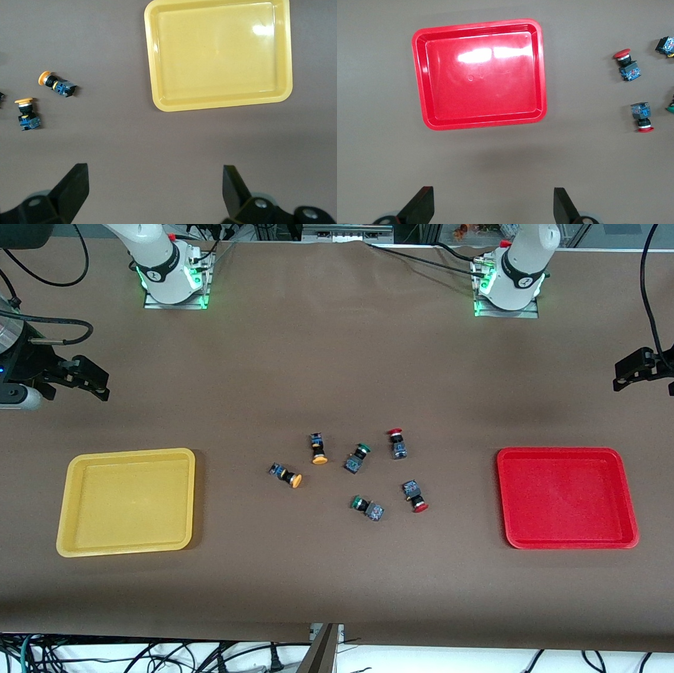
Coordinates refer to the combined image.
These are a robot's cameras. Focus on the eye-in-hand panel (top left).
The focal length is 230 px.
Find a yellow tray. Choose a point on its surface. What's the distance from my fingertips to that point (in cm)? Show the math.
Where the fingertips would meet: pixel (157, 170), depth ≈ 16.4 cm
Yellow tray: pixel (219, 48), depth ≈ 55.8 cm
Ahead = object depth − fingertip depth = 55.8 − 16.4 = 39.4 cm
Right of the fingertips ≈ 12.3 cm
Down from the fingertips ≈ -15.4 cm
Straight-line distance = √(ahead² + right² + down²) = √(39.4² + 12.3² + (-15.4)²) = 44.1 cm
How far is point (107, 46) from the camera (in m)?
0.568
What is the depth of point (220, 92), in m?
0.570
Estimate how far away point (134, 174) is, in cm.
60.0
